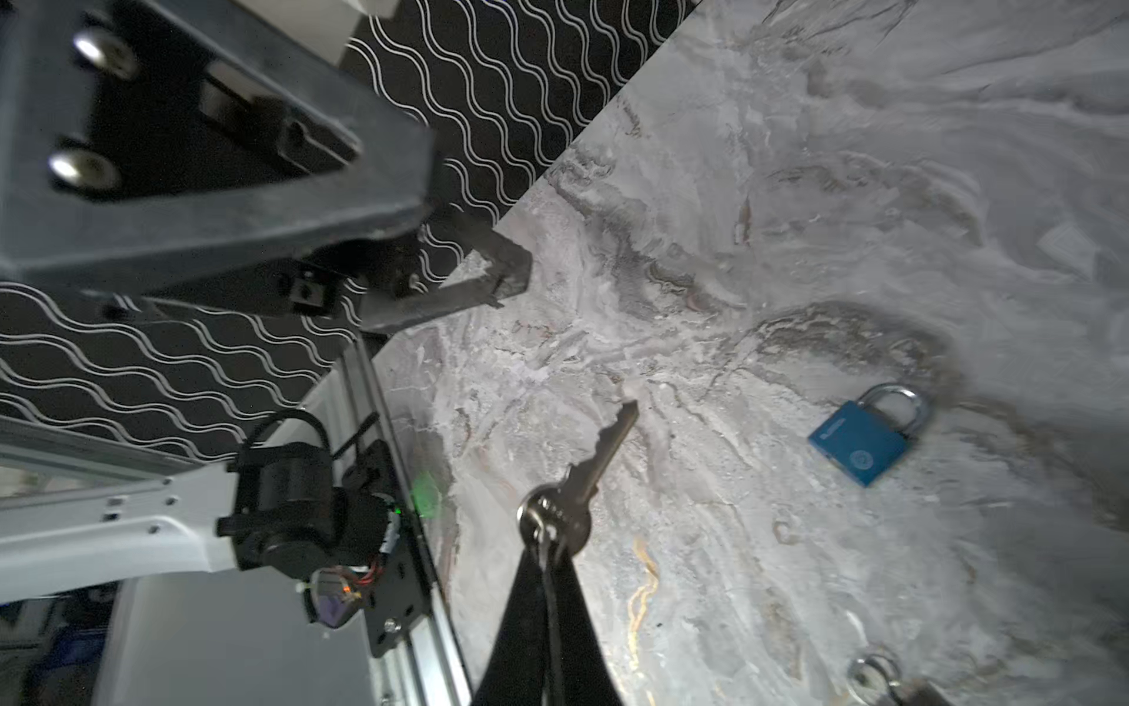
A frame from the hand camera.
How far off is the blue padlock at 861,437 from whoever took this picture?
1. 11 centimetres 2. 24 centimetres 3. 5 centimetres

2

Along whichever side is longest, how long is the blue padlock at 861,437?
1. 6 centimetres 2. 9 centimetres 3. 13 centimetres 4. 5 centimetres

1

